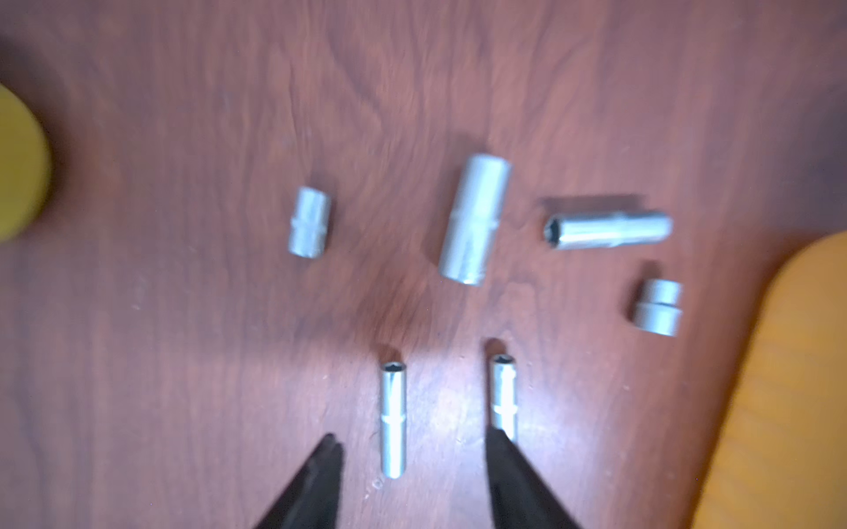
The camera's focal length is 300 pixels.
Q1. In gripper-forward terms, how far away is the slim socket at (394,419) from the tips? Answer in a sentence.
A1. I'd say 2.8 cm.

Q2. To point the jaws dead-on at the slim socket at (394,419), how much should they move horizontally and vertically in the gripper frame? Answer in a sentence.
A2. The gripper should go 1.1 cm to the left and 2.7 cm down.

